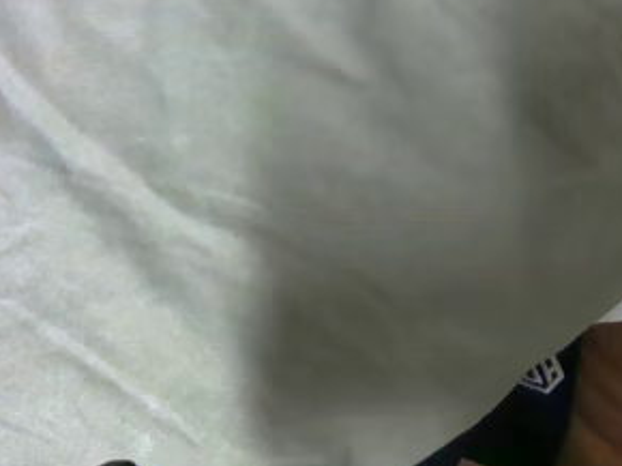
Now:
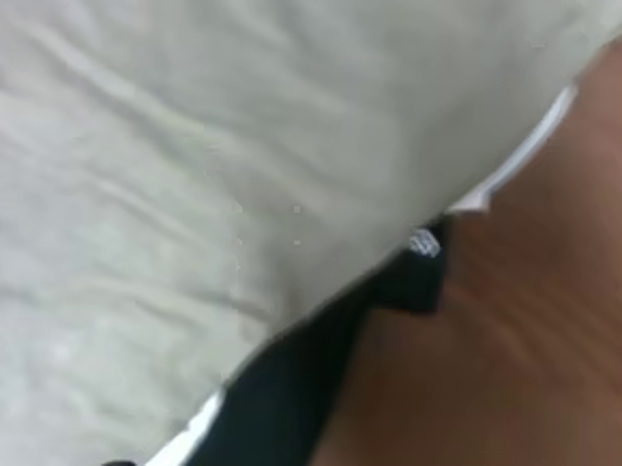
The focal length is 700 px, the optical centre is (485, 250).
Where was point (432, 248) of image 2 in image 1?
[553, 378]
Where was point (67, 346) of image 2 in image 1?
out of view
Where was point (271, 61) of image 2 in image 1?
[332, 103]
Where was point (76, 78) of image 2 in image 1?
[22, 131]
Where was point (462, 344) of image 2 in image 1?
out of view
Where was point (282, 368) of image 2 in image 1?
out of view
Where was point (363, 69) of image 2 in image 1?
[479, 111]
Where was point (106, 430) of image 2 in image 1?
out of view
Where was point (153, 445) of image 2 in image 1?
out of view
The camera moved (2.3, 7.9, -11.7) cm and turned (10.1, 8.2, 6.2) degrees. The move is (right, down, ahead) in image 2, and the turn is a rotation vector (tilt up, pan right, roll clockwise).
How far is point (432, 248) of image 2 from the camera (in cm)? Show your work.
Same point in image 1: (553, 378)
Lens distortion: small
With the camera's turn undone = (553, 378) rotated by (-10.1, -8.2, -6.2) degrees = (474, 507)
Shift in y = 507 - 248 = 259 px
Pixels from centre = 507 - 250 = 257 px
Depth = (focal length * move down - pixels from centre * move ahead) / shift = (700 * 7.9 - 257 * (-11.7)) / 259 = (5530 - (-3006.9)) / 259 = 8536.9 / 259 = 33.0 cm
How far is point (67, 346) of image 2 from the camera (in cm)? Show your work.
Same point in image 1: out of view, so can't triangulate
Estimated depth ~ 23.8 cm
